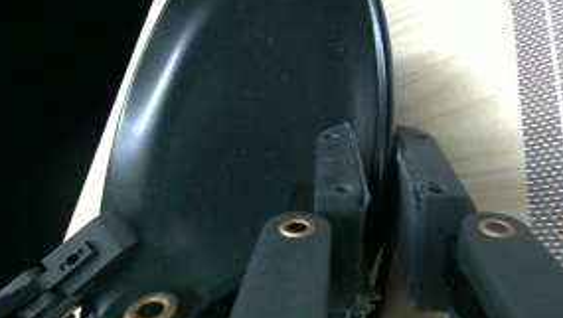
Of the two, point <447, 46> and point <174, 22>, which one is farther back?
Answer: point <174, 22>
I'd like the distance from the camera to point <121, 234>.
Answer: 23.6 cm
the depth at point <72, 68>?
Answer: 128.5 cm
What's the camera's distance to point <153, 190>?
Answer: 24.8 cm
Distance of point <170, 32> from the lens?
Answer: 25.0 cm
